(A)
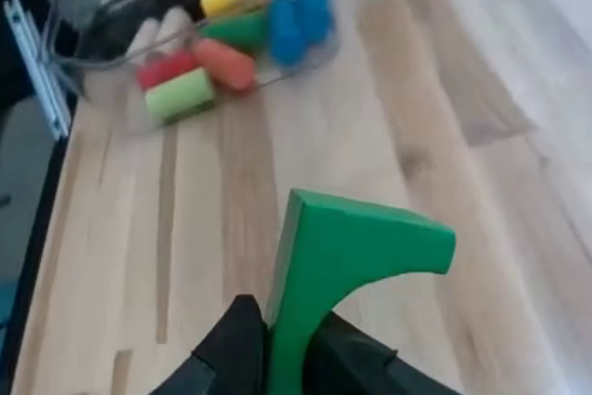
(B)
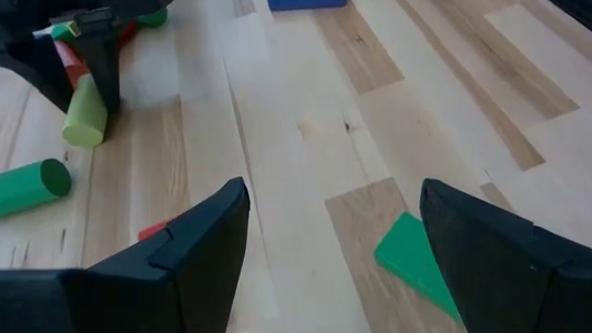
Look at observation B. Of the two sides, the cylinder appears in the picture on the left.
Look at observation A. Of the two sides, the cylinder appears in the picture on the left.
